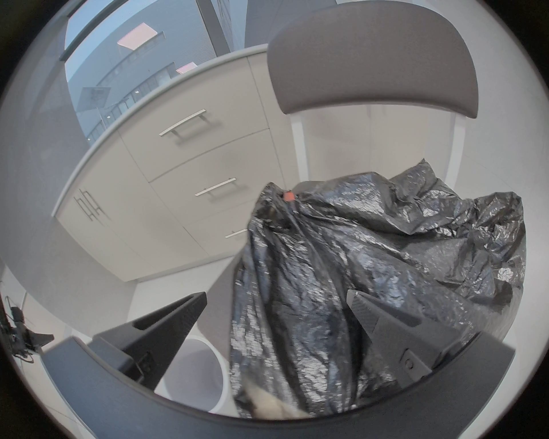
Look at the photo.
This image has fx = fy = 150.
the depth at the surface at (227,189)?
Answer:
Seen from the camera, the surface at (227,189) lies at a depth of 0.483 metres.
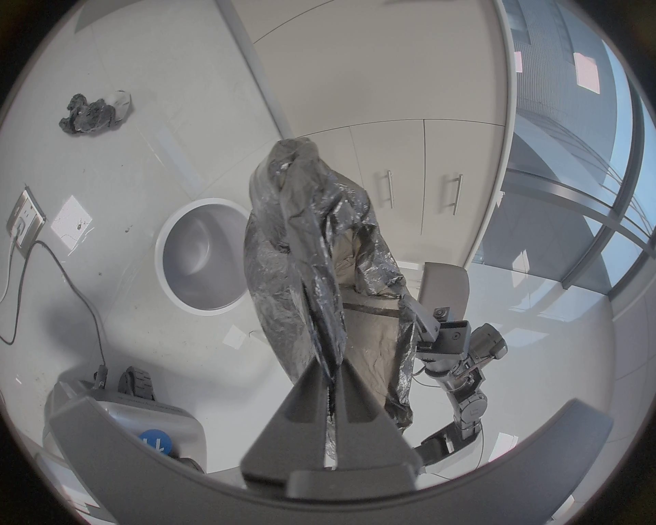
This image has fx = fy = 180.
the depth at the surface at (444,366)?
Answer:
Seen from the camera, the surface at (444,366) lies at a depth of 0.187 metres.
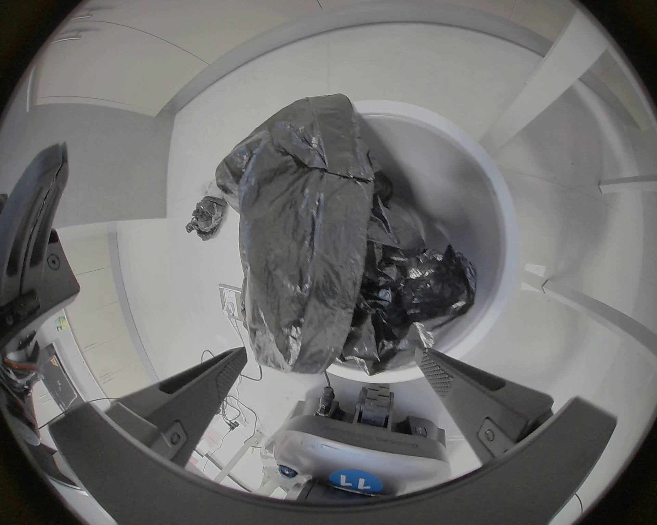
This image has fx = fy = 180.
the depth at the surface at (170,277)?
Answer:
Seen from the camera, the surface at (170,277) lies at a depth of 0.668 metres.
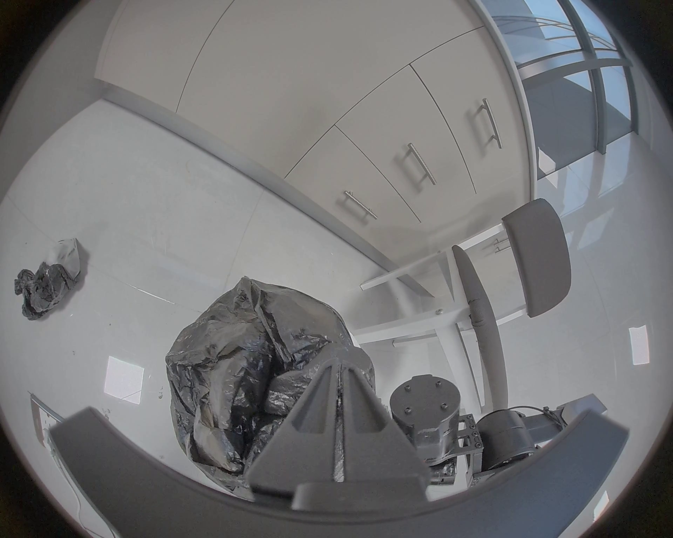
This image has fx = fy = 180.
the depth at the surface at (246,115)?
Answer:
Seen from the camera, the surface at (246,115) lies at a depth of 0.322 metres.
